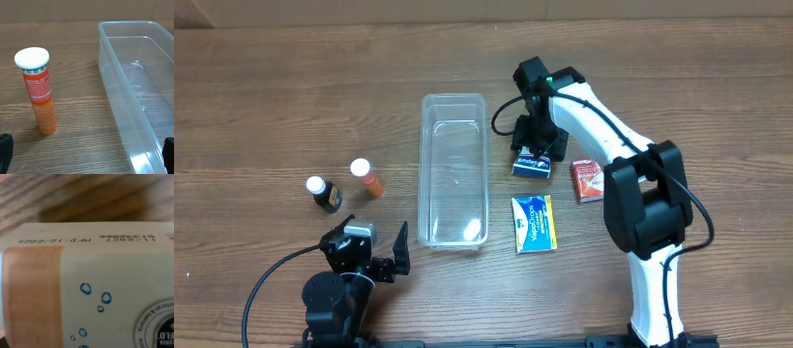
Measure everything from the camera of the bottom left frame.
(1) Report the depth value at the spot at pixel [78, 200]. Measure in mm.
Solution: 89 mm.
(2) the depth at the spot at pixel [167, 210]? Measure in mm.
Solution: 85 mm.
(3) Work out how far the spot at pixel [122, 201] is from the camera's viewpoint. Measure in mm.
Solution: 86 mm.
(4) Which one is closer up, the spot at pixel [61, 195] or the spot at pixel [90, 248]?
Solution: The spot at pixel [90, 248].
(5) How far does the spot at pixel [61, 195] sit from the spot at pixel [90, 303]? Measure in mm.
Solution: 64 mm.
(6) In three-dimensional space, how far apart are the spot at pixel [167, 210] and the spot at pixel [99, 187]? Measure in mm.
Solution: 40 mm.
